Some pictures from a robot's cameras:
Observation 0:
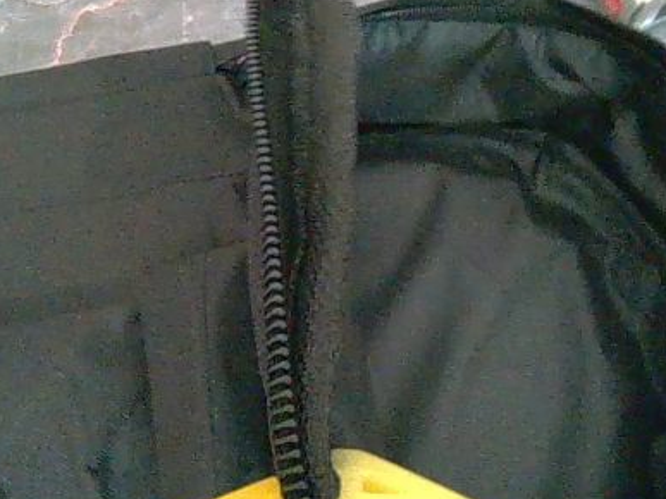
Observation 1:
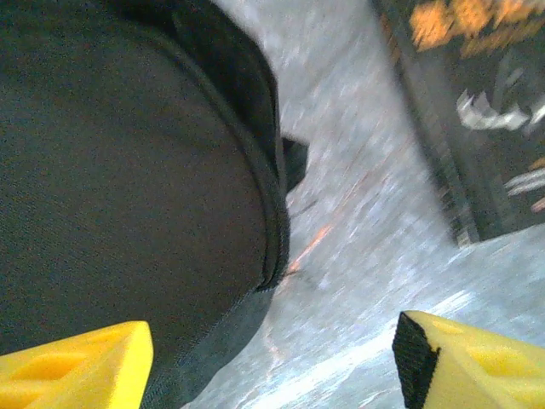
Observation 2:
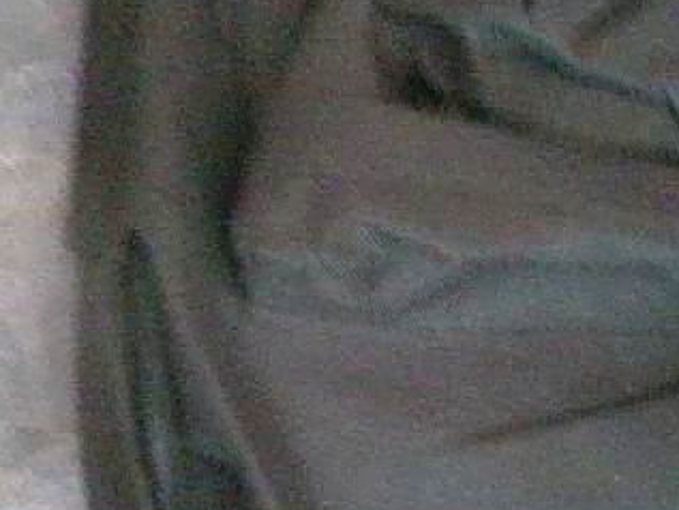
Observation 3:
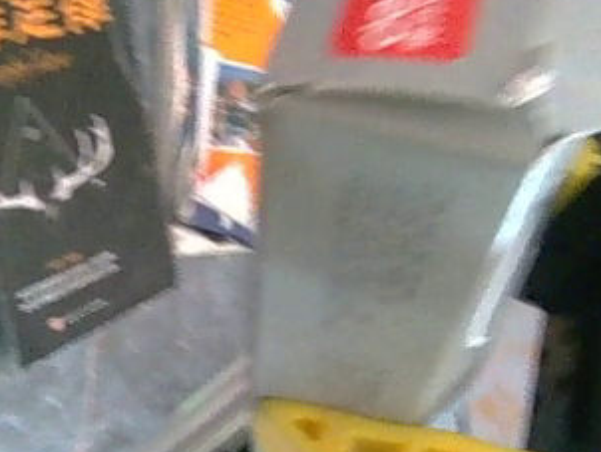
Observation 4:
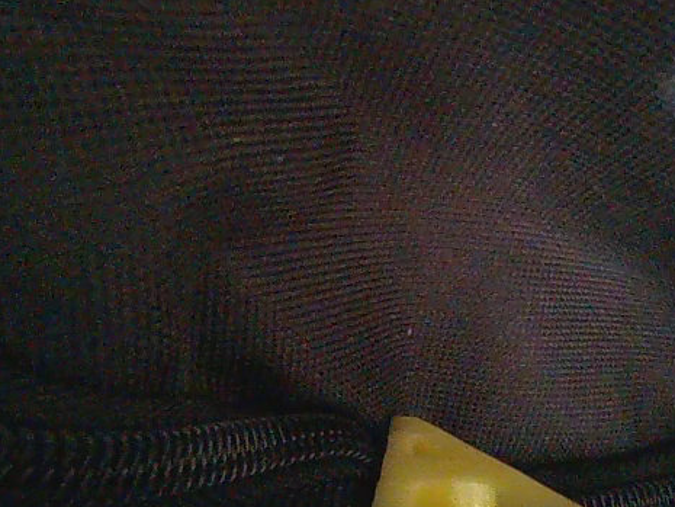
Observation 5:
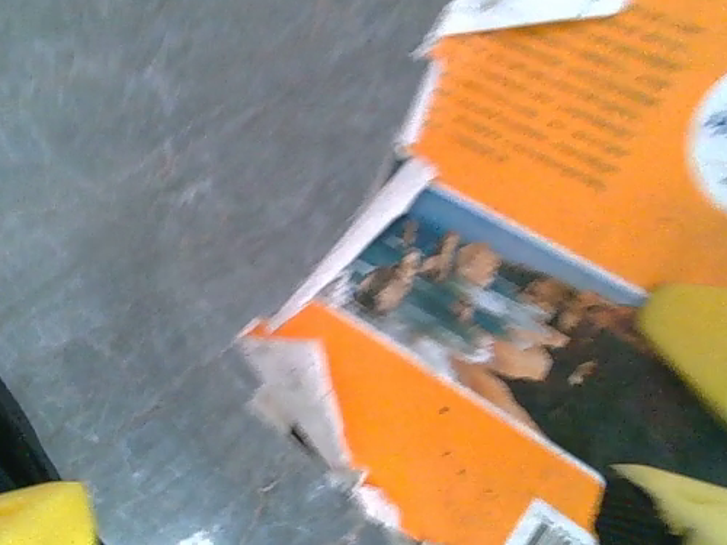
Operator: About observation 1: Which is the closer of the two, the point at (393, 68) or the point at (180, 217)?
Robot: the point at (180, 217)
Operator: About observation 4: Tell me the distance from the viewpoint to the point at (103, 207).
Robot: 8 centimetres
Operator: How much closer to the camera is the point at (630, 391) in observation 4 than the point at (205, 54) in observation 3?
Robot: 35 centimetres
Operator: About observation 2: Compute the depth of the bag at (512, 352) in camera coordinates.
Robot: 27 centimetres
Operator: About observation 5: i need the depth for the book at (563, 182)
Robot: 18 centimetres
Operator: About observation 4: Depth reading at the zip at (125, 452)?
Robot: 7 centimetres
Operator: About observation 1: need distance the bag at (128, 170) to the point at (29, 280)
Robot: 7 centimetres
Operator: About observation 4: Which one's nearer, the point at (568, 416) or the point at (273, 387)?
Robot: the point at (273, 387)
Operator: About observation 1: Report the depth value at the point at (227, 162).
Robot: 15 centimetres
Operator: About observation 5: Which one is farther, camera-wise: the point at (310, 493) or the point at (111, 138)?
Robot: the point at (310, 493)
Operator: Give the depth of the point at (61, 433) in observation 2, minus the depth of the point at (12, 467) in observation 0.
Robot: 5 centimetres
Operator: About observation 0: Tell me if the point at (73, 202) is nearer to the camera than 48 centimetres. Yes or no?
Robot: yes
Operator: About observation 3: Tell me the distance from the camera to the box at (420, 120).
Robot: 9 centimetres
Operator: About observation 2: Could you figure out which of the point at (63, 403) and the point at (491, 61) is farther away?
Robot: the point at (63, 403)
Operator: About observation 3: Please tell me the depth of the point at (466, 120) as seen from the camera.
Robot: 9 centimetres
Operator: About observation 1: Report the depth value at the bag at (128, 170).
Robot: 15 centimetres
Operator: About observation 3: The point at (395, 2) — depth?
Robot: 10 centimetres
